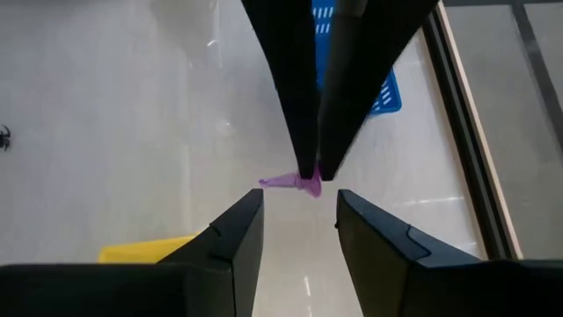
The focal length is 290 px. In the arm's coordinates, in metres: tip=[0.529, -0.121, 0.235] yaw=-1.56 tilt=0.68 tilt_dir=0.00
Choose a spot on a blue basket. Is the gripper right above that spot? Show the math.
Blue basket: at (388, 104)
Where the gripper would land: (286, 237)
Gap right in the picture ≈ 0.115 m
Gap up in the picture ≈ 0.144 m
Picture right, in the arm's axes = (cos(yaw), sin(yaw)) = (cos(-1.56), sin(-1.56)) = (0.011, -1.000)
Picture up, in the arm's axes = (-sin(yaw), cos(yaw)) = (1.000, 0.011)
Move = gap right * picture right + gap up * picture up = 0.115 * (0.011, -1.000) + 0.144 * (1.000, 0.011) = (0.145, -0.113) m
Goal = tip + move = (0.529, -0.121) + (0.145, -0.113) = (0.674, -0.234) m
Distance to move = sqrt(0.145^2 + (-0.113)^2) = 0.184 m
Lined up (within 0.02 m)? 0.184 >= 0.02, so no
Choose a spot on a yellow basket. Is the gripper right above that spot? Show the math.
Yellow basket: at (142, 252)
Where the gripper would land: (286, 237)
Gap right in the picture ≈ -0.138 m
Gap up in the picture ≈ -0.017 m
Picture right, in the arm's axes = (cos(yaw), sin(yaw)) = (cos(-1.56), sin(-1.56)) = (0.011, -1.000)
Picture up, in the arm's axes = (-sin(yaw), cos(yaw)) = (1.000, 0.011)
Move = gap right * picture right + gap up * picture up = -0.138 * (0.011, -1.000) + (-0.017) * (1.000, 0.011) = (-0.019, 0.138) m
Goal = tip + move = (0.529, -0.121) + (-0.019, 0.138) = (0.510, 0.017) m
Distance to move = sqrt((-0.019)^2 + 0.138^2) = 0.139 m
Lined up (within 0.02 m)? 0.139 >= 0.02, so no
